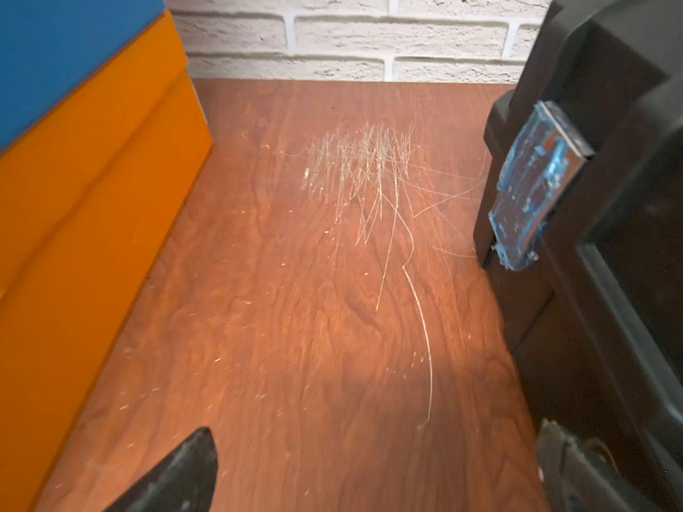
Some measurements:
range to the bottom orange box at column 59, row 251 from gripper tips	198 mm
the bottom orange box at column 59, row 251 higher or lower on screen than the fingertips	higher
